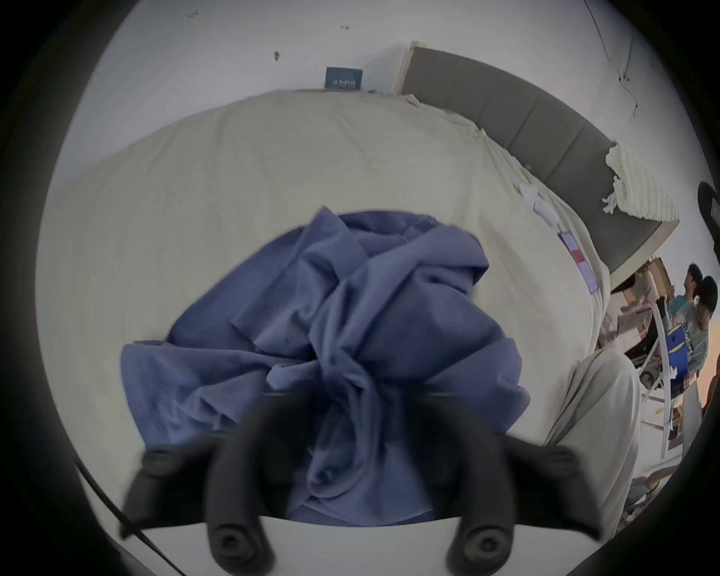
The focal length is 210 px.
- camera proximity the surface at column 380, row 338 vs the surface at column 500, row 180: The surface at column 380, row 338.
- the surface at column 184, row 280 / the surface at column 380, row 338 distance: 18 cm.
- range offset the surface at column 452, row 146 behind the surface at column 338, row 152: 10 cm.
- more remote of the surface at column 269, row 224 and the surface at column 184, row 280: The surface at column 269, row 224.
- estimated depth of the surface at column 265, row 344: 16 cm.
